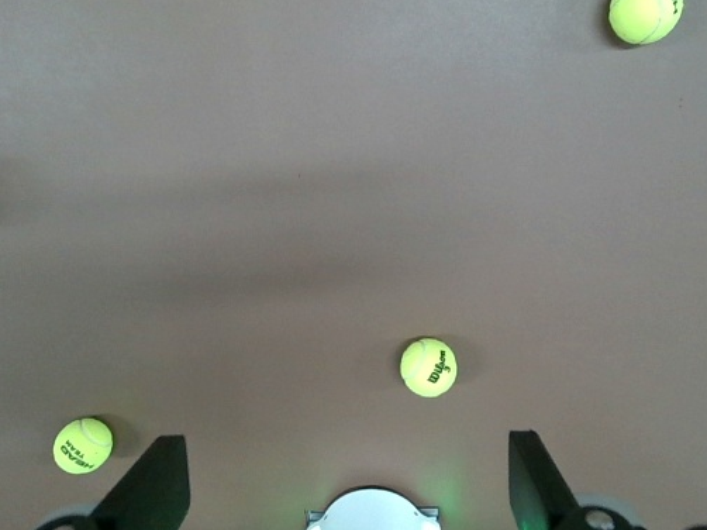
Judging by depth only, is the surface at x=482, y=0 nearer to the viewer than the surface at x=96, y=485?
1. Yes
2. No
1
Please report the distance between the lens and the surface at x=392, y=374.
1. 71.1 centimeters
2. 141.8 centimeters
1
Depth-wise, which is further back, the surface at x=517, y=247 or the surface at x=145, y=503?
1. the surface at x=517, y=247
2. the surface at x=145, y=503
1
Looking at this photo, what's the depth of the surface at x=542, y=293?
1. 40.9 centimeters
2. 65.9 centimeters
2
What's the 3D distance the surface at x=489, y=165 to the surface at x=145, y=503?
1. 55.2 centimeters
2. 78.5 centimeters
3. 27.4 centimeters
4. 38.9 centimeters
1
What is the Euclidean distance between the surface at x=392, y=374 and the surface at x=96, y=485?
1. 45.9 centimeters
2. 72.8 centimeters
1
